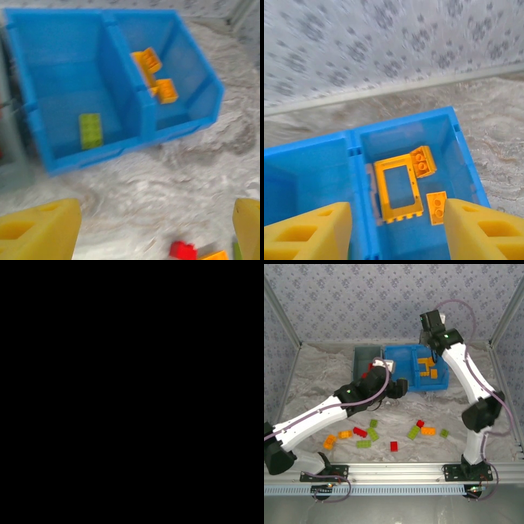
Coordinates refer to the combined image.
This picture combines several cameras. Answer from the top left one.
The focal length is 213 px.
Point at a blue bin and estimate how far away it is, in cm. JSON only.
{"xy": [94, 154], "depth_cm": 30.5}
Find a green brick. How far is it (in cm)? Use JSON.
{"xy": [90, 130], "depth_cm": 35.5}
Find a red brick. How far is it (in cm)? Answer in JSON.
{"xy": [182, 251], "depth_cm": 30.9}
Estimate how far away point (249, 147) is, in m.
0.481
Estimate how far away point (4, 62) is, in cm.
26.5
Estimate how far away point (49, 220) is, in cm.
7.0
